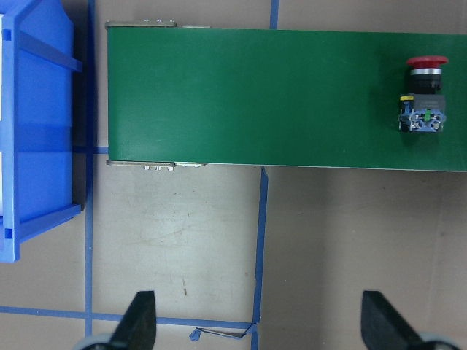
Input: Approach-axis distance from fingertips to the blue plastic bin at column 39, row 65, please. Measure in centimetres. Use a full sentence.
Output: In the pointing direction, the distance still to close between the jaws and the blue plastic bin at column 39, row 65 is 22.4 centimetres.
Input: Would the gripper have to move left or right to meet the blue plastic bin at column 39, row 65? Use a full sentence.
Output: In the photo, the blue plastic bin at column 39, row 65 is found to the left of the gripper.
